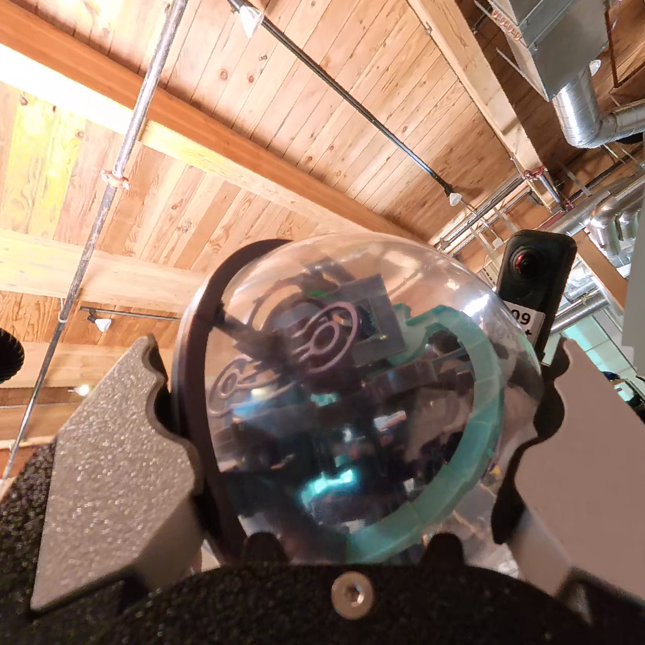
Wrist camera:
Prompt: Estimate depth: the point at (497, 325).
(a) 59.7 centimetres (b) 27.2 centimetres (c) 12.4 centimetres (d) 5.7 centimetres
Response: c

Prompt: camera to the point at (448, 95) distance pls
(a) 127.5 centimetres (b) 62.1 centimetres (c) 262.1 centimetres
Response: c

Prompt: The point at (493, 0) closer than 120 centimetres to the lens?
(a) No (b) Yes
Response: a

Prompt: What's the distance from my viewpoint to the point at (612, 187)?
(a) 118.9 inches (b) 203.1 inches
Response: a

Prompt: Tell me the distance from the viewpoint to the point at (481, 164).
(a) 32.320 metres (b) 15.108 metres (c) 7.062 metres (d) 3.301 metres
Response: d

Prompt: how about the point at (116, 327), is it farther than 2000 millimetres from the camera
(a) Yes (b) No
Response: a

